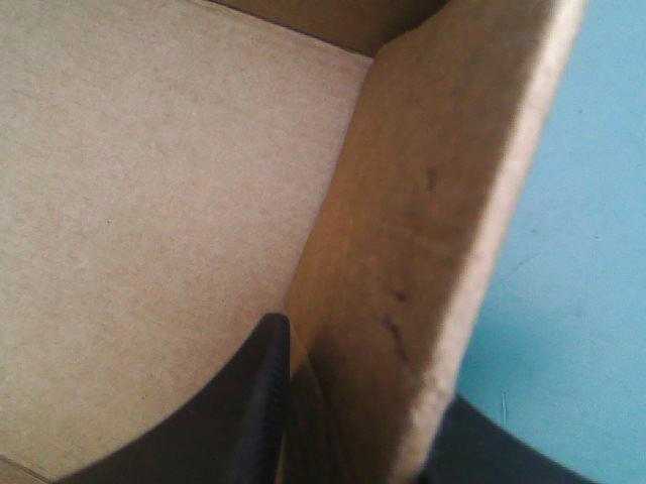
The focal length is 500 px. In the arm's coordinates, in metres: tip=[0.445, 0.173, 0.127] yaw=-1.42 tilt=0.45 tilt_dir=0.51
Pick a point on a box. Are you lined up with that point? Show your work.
Box: at (218, 165)
Going straight down, the gripper lands at: (344, 327)
Offset right in the picture ≈ -0.041 m
Offset up in the picture ≈ 0.051 m
Picture right, in the arm's axes = (cos(yaw), sin(yaw)) = (cos(-1.42), sin(-1.42)) = (0.150, -0.989)
Picture up, in the arm's axes = (-sin(yaw), cos(yaw)) = (0.989, 0.150)
Move = offset right × picture right + offset up × picture up = -0.041 × (0.150, -0.989) + 0.051 × (0.989, 0.150) = (0.044, 0.048) m
Target = tip + move = (0.445, 0.173) + (0.044, 0.048) = (0.489, 0.221) m
Distance to move = √(0.044² + 0.048²) = 0.065 m
Lined up (within 0.02 m)? 0.065 ≥ 0.02, so no
